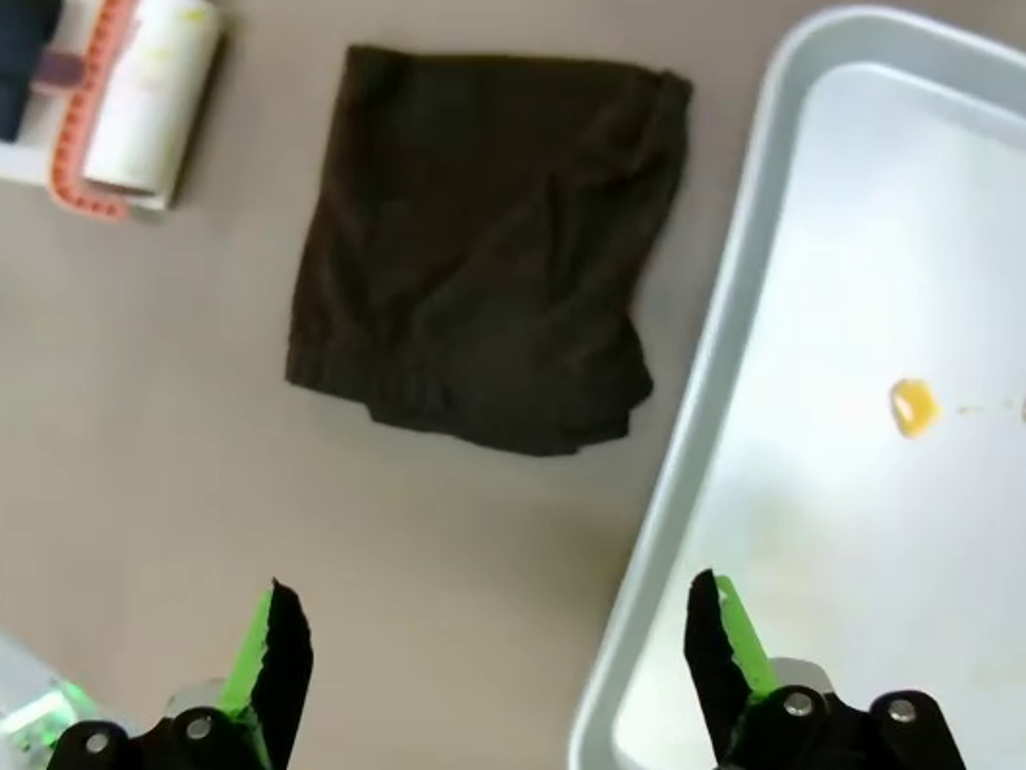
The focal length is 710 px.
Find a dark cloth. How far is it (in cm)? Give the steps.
Position in the image: (477, 271)
Edge pixels: (457, 438), (516, 56)
Size in the image = √((516 − 457)² + (438 − 56)²) = 387 px
Actual size ≈ 16.6 cm
Depth = focal length × actual size / size in the image = 710 × 16.6 / 387 = 30.5 cm
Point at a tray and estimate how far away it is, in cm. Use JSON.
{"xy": [934, 221], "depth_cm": 23.3}
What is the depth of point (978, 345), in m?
0.229
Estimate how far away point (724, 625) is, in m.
0.107
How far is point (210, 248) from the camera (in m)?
0.348
